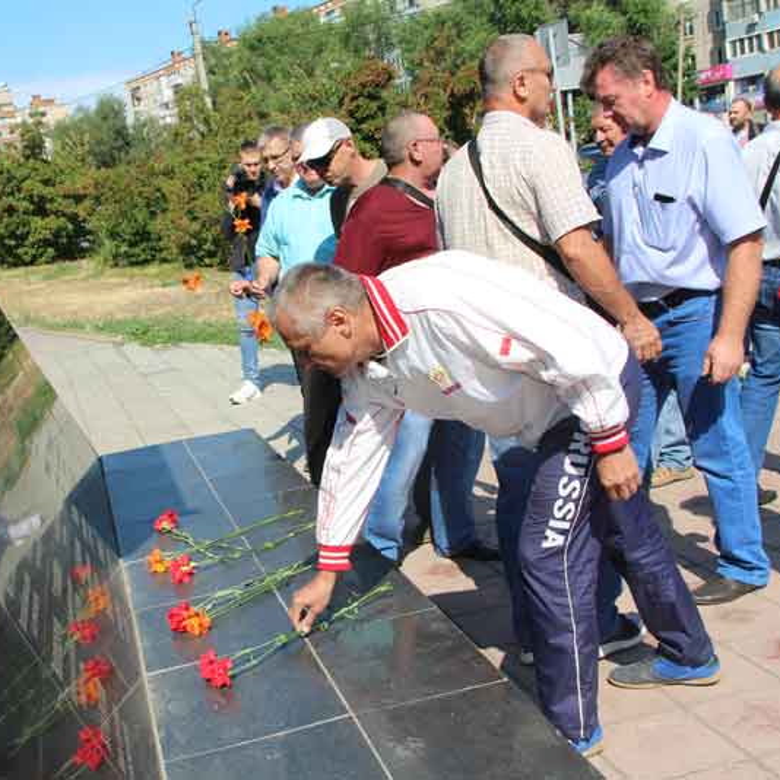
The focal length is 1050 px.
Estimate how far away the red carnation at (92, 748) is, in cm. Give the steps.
Edges: (91, 725), (91, 770)
Real size ≈ 9.1 cm
Size in the image = 770 - 725 = 45 px
Depth = focal length × real size / size in the image = 1050 × 9.1 / 45 = 212.3 cm
